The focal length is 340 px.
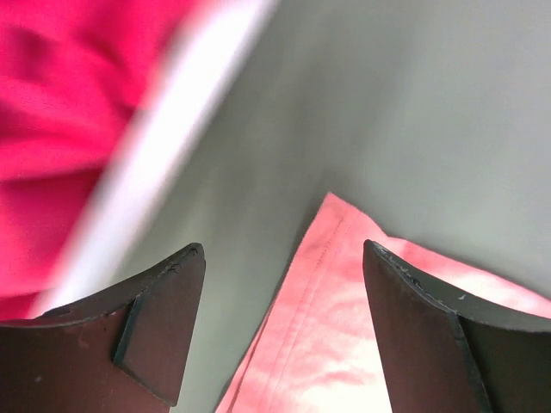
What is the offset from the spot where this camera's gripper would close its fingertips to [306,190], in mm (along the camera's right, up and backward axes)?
(14, 28, -42)

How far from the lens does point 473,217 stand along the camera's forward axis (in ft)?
0.603

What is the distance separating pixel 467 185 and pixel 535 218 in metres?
0.040

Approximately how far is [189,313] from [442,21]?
0.628ft

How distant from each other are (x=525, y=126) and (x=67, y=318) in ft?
0.711

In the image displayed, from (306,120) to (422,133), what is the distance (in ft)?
0.210

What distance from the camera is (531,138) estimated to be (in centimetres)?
17.8

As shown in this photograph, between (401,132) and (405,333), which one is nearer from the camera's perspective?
(405,333)

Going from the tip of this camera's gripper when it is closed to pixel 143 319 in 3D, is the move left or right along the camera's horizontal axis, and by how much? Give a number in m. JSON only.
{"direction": "left", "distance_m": 0.036}

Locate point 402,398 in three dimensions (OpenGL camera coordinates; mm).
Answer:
(37, -57, -100)

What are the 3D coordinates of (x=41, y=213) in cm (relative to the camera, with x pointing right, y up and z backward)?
(-6.2, -0.2, -8.6)

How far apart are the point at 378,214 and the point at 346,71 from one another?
0.265 feet

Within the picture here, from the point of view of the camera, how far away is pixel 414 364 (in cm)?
9.0

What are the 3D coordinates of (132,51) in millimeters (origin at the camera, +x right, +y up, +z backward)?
(-36, 38, -81)

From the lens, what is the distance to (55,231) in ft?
0.295

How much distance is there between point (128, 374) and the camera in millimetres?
79

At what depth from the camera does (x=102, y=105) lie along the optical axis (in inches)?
3.28

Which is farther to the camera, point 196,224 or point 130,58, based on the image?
point 196,224

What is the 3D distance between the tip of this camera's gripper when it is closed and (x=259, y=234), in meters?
0.048

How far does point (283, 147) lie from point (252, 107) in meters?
0.029

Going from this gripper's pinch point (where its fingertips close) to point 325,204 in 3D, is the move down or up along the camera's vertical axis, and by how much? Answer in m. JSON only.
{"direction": "up", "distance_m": 0.021}

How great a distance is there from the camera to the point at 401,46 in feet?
0.591

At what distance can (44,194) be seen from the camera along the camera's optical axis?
0.085m

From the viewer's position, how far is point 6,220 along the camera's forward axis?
0.081m
